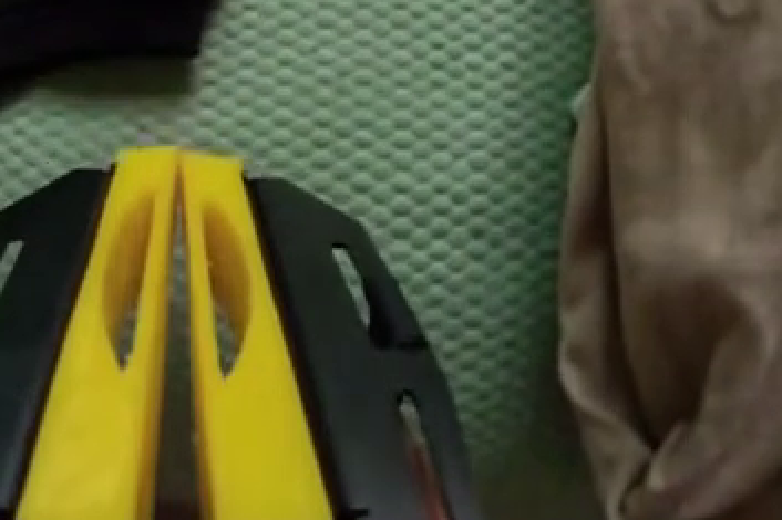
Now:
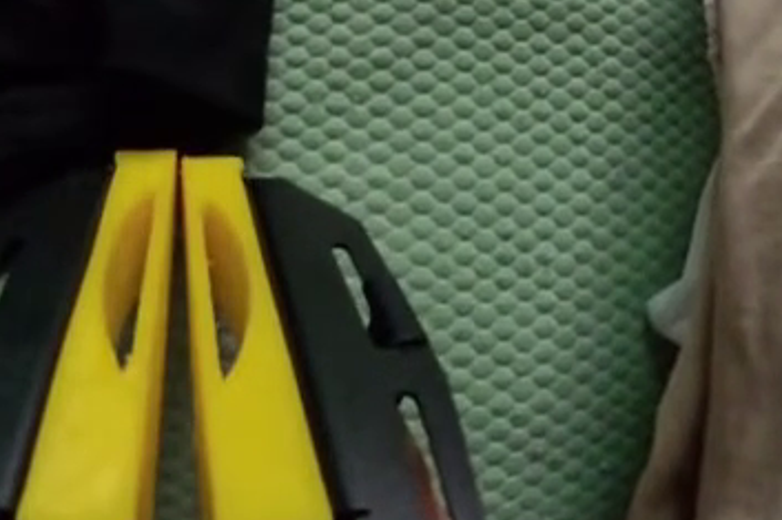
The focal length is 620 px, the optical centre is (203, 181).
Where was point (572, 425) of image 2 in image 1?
[510, 207]
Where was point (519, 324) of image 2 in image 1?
[453, 117]
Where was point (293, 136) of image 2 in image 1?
out of view
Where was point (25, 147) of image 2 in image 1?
out of view
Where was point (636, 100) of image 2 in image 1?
out of view
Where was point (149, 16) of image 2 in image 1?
out of view
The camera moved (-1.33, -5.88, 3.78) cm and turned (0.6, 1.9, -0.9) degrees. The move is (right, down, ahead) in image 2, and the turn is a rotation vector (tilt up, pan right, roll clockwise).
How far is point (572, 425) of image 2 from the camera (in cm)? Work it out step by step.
Match in image 1: (510, 207)
Lens distortion: too large to triangulate
Depth ≈ 15.4 cm
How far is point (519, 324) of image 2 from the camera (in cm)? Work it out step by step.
Match in image 1: (453, 117)
Lens distortion: too large to triangulate
Depth ≈ 16.2 cm
